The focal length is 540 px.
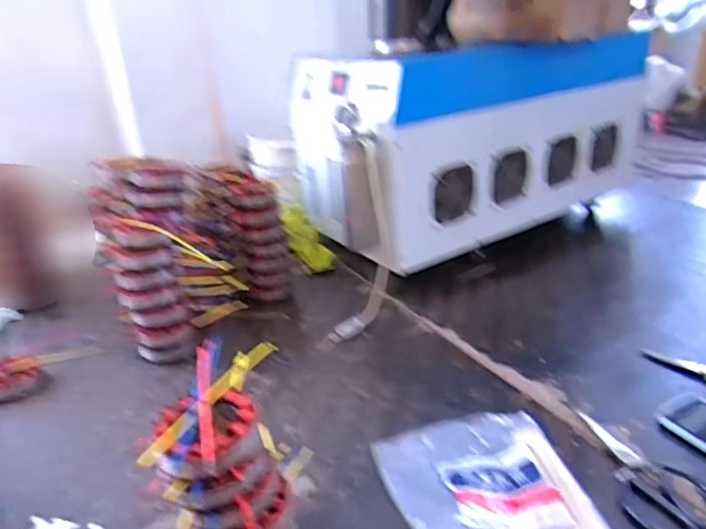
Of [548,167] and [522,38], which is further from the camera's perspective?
[548,167]

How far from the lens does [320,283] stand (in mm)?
1143

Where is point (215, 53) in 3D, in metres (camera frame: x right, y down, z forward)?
(-0.382, -0.589, 1.519)

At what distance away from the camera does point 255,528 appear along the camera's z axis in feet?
1.48

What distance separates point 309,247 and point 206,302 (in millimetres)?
275

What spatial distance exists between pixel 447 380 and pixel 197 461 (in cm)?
44.1

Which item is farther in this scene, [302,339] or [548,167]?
[548,167]

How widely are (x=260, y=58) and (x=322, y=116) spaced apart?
0.55 metres

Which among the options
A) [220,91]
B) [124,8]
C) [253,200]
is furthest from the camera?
[220,91]

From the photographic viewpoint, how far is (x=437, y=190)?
986mm

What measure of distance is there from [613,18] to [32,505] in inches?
46.22

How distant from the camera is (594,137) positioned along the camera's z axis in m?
1.21

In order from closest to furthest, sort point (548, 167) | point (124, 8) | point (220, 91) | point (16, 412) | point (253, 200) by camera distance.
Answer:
point (16, 412) → point (253, 200) → point (548, 167) → point (124, 8) → point (220, 91)

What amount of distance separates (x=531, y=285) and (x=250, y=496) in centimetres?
75.4

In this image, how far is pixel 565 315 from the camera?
93.1cm

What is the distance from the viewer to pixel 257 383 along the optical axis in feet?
2.62

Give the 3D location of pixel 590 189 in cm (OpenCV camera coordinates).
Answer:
(58.4, -18.3, 130.6)

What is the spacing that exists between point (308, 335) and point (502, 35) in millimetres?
677

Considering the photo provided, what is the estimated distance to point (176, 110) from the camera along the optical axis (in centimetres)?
157.0

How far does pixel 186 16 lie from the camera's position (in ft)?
4.83

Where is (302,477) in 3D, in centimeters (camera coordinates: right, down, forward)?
(-5.8, 24.6, 62.5)

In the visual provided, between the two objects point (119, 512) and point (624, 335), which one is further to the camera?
point (624, 335)

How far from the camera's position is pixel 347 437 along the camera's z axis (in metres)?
0.70
